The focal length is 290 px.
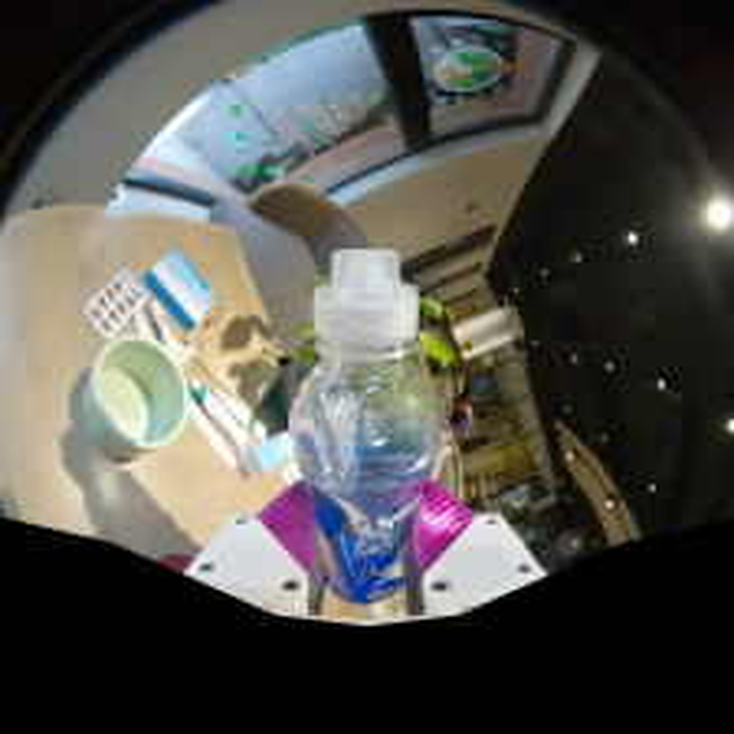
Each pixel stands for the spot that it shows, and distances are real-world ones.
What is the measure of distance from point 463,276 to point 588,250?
3.725 m

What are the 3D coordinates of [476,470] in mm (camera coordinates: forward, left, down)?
(3607, -1504, 1460)

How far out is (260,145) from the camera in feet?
2.925

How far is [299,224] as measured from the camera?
1.249 m

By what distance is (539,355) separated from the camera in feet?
17.072

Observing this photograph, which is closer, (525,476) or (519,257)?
(519,257)

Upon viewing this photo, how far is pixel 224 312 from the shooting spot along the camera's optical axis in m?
0.368

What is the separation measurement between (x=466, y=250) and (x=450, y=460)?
3769mm

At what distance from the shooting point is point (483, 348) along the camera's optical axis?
5011 mm

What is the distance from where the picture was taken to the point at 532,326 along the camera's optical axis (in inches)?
183.25

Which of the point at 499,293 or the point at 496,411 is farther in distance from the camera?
the point at 496,411

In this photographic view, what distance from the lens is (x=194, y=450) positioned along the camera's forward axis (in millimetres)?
286

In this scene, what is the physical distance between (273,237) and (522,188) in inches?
97.36

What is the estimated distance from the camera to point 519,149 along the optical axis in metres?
1.301

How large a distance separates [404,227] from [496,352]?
14.602 ft

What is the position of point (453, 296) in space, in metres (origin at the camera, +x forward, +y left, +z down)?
(6.052, -1.888, -1.531)
